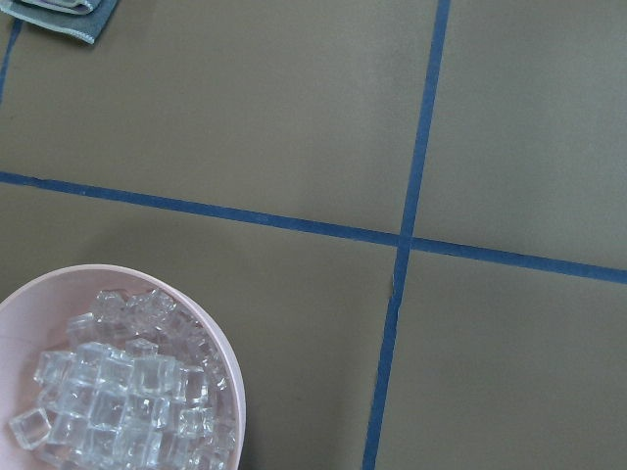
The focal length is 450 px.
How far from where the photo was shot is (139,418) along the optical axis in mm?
322

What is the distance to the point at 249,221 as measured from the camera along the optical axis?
0.390 meters

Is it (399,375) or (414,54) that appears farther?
(414,54)

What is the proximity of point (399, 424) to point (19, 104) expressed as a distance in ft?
1.483

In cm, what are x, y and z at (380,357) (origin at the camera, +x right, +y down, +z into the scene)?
(5.3, 9.9, 36.1)

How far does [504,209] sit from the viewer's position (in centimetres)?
36.3

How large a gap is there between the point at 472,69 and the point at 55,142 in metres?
0.382

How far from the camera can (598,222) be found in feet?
1.156

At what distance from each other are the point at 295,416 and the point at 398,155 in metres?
0.230

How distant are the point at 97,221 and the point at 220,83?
0.549 feet

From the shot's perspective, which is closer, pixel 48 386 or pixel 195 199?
pixel 48 386

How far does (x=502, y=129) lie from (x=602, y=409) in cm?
22.8

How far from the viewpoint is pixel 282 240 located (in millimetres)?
384

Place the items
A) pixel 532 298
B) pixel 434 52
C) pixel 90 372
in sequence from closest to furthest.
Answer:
pixel 90 372 < pixel 532 298 < pixel 434 52

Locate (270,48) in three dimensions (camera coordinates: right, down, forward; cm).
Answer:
(-3.9, -16.7, 40.7)

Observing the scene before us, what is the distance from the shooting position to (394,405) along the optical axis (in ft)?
1.167

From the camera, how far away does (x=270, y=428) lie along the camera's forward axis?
1.200 feet

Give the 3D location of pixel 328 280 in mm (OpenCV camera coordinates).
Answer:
(12, 39, 375)

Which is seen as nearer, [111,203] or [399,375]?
[399,375]

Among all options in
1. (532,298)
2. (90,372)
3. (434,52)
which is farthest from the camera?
(434,52)

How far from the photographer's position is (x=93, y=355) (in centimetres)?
32.7

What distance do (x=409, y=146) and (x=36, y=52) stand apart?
36.9 centimetres

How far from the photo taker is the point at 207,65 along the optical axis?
1.356ft
